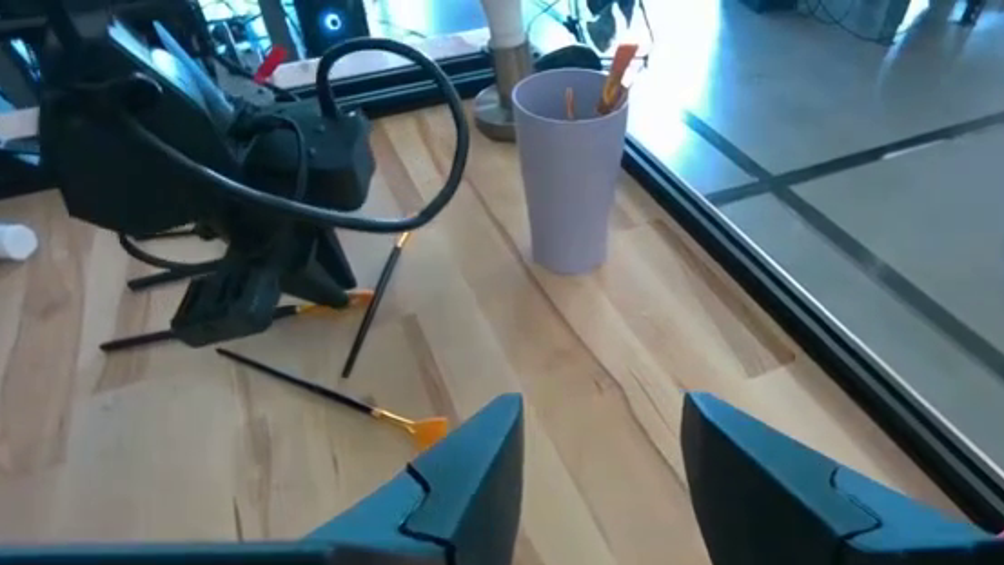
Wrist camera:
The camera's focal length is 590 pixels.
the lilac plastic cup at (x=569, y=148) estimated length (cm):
14.4
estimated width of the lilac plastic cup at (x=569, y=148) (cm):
6.6
